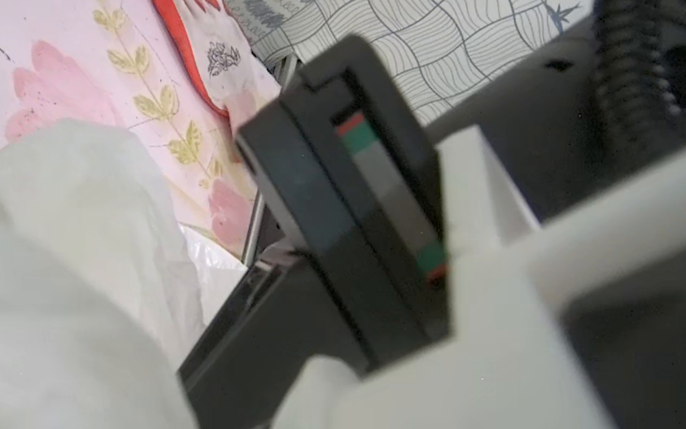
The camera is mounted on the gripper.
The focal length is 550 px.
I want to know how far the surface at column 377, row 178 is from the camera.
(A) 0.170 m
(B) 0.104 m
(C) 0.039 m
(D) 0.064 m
B
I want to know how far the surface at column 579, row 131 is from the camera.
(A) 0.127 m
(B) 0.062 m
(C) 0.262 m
A
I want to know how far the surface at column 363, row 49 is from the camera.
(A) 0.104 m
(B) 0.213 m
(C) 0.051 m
A
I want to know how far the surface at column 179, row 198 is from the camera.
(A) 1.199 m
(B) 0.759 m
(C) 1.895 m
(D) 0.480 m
D
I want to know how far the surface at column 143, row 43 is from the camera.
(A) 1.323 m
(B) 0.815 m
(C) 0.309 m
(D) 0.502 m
D
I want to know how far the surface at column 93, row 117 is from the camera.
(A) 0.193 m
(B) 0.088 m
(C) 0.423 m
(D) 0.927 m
C
